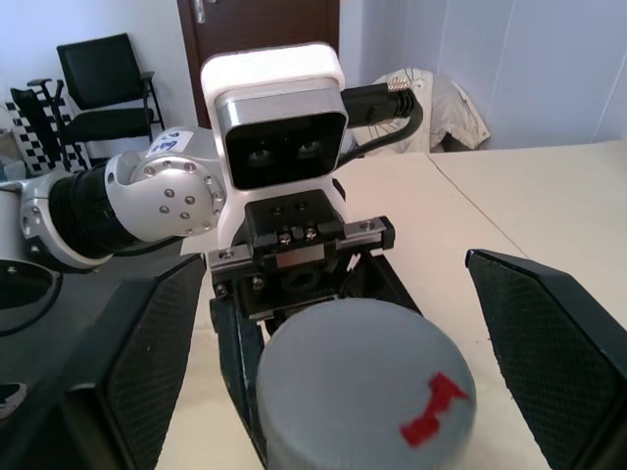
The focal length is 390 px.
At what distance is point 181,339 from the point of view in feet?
0.272

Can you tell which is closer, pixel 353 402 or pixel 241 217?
pixel 353 402

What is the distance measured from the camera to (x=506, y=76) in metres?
1.002

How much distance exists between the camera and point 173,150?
0.214 meters

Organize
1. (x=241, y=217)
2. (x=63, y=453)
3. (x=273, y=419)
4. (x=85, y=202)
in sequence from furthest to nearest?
(x=85, y=202) → (x=241, y=217) → (x=273, y=419) → (x=63, y=453)

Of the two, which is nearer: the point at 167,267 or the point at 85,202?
the point at 167,267

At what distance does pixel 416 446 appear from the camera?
0.068 metres

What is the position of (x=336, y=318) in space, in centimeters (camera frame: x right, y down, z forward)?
(0.7, 2.1, 9.3)

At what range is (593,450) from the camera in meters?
0.061

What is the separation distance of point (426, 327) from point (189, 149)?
0.172 m

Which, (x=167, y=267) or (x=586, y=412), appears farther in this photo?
(x=167, y=267)

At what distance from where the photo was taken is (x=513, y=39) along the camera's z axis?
962 millimetres

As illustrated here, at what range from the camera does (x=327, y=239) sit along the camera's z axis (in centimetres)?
14.3

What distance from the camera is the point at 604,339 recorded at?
0.198 feet

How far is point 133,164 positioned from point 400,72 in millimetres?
1247

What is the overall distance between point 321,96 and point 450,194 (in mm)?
489

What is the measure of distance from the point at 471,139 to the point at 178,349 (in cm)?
116.1

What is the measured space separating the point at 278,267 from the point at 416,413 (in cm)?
8.0

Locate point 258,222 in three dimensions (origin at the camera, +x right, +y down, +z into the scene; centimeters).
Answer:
(-1.9, -0.4, 14.6)

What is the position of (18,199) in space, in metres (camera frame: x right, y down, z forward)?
(-0.185, -0.021, 0.244)

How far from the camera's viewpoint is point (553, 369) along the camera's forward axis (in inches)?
2.71

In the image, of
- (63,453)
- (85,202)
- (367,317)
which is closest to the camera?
(63,453)

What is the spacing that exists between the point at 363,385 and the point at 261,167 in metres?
0.088
